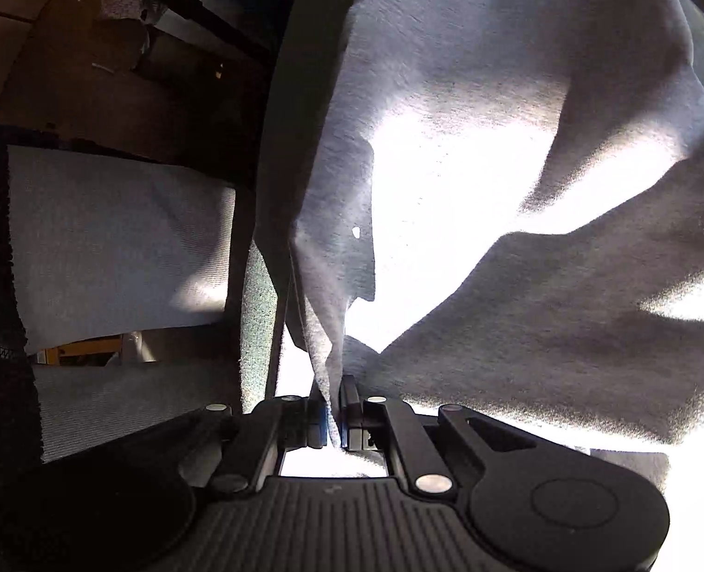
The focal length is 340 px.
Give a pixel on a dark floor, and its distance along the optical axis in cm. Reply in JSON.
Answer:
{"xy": [113, 77], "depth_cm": 72.4}

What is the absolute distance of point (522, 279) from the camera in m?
0.138

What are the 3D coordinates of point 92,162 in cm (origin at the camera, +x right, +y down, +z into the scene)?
(-20.6, -10.3, 20.8)

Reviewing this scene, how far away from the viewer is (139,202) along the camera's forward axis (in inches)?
9.16

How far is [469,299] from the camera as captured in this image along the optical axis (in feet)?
0.477

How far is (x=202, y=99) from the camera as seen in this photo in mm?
968

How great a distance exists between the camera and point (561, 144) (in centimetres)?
12.8

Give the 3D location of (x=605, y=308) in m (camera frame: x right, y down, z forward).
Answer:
(0.109, 0.008, 0.119)

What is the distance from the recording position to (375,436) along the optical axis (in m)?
0.093

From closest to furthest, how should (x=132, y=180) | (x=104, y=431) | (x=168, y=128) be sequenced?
1. (x=104, y=431)
2. (x=132, y=180)
3. (x=168, y=128)

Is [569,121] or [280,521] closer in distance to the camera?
[280,521]

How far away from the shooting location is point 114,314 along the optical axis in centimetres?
22.8

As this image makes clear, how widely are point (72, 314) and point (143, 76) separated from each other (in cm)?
103.6

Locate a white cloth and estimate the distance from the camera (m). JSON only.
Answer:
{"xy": [113, 244], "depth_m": 0.215}

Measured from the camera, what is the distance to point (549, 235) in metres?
0.134

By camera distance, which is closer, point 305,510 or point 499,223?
point 305,510

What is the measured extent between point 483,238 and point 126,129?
1131mm

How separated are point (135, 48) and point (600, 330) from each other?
1.222m

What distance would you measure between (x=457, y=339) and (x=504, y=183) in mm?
72
